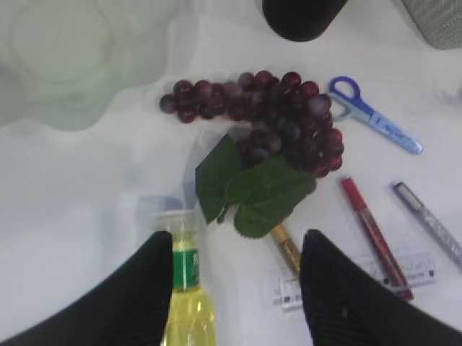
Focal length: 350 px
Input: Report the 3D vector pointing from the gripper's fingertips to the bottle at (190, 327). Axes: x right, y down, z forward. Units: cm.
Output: (-3.1, 8.6, 13.2)
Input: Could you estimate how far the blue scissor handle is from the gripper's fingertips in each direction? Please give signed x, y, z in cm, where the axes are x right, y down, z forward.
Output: (13.2, -9.6, 26.1)
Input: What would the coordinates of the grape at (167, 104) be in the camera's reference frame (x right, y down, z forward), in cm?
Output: (-5.7, -5.2, 32.2)
